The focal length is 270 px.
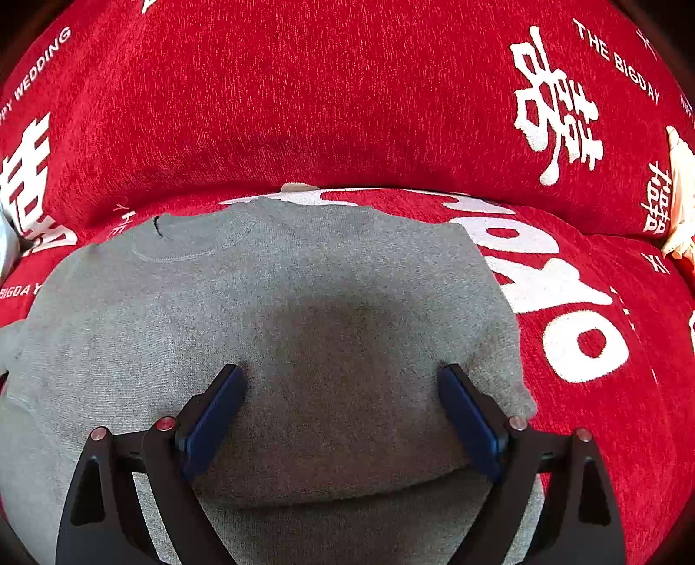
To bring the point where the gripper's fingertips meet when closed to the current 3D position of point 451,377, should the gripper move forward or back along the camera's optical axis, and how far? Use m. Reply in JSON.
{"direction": "back", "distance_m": 0.030}

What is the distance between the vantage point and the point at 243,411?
0.346ft

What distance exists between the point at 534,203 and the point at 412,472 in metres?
0.337

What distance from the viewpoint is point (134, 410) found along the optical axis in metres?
0.096

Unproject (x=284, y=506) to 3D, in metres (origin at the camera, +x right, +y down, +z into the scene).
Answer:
(-0.022, 0.081, 0.079)

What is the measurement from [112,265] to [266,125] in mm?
198

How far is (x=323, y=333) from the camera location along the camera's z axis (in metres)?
0.134

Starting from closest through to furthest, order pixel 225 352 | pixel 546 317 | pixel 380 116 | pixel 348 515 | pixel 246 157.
pixel 348 515 < pixel 225 352 < pixel 546 317 < pixel 380 116 < pixel 246 157

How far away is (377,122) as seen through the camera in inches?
7.85

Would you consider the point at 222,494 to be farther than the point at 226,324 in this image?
No

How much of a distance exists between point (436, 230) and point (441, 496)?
0.551 feet

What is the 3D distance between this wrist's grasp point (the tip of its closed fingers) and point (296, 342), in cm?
2.7

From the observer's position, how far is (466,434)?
0.261ft

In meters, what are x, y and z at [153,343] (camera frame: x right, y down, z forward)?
(-0.112, 0.027, 0.130)

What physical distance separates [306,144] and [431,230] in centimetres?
13.8

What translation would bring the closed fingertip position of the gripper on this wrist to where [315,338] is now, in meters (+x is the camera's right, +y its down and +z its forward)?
(-0.014, -0.016, 0.003)

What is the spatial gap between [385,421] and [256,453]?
0.056 meters

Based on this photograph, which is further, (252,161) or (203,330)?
(252,161)

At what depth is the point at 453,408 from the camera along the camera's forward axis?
0.093 meters

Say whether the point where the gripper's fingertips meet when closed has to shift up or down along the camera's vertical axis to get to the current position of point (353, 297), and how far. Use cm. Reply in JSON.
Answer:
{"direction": "up", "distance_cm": 3.6}

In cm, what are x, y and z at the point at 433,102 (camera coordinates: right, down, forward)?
(8.3, -17.5, 18.3)

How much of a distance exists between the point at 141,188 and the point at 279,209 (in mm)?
197

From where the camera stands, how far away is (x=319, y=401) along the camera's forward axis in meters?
0.110

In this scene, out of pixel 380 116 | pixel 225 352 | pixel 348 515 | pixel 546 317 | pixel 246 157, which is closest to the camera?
pixel 348 515

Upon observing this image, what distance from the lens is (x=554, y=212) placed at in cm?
25.6

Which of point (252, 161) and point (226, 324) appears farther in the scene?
point (252, 161)

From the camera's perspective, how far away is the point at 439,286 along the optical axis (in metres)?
0.144
